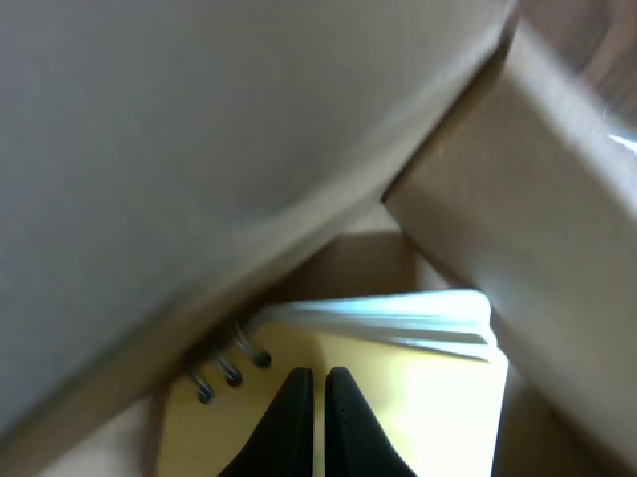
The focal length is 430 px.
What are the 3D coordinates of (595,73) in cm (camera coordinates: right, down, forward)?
(9.4, -5.6, 14.6)

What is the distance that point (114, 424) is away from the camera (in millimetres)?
137

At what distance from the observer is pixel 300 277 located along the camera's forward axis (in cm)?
14.1

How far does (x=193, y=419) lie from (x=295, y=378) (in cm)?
5.9

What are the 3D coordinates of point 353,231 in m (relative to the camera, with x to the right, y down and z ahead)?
(0.012, -0.002, 0.143)

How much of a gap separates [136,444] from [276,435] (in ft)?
0.310

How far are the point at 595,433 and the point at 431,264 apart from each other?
0.074 metres

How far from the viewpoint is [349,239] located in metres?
0.142

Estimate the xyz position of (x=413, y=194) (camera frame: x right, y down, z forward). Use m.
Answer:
(0.031, -0.014, 0.141)

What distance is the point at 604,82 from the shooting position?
146mm

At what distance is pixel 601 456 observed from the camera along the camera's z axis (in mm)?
137

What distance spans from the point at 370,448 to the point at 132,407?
0.104 meters

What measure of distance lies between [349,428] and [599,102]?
14.2cm

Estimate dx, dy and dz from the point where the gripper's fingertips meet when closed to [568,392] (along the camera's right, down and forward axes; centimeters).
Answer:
(8.1, 1.5, 4.1)

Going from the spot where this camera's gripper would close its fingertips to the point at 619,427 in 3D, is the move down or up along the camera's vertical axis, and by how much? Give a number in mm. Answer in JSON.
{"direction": "down", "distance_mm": 25}

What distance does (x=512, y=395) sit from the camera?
13.8 cm

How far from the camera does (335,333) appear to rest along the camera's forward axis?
0.405ft

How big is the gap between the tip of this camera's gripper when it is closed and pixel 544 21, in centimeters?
14.4

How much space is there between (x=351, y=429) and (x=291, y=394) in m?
0.016

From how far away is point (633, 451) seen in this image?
5.22 inches

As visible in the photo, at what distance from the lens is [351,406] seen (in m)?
0.074
